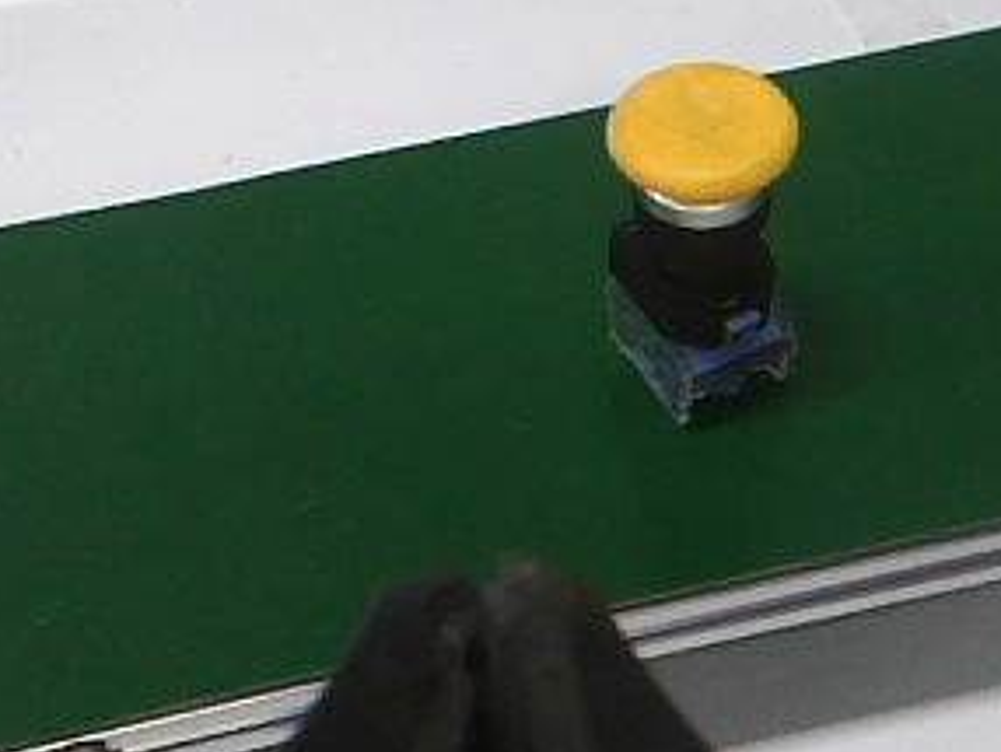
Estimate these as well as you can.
- Tell me if the yellow button is wider than 3 inches. (Y/N)
- N
